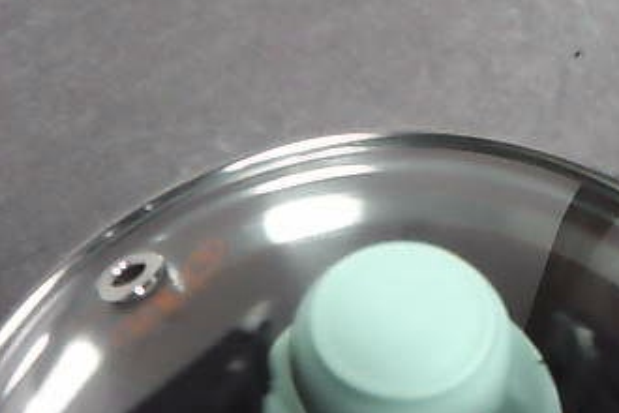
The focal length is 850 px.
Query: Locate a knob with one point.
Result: (406, 406)
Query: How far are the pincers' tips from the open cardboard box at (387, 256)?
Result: open cardboard box not visible
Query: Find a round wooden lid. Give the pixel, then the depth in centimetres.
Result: no round wooden lid visible
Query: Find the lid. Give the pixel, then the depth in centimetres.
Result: (177, 305), 17.6 cm
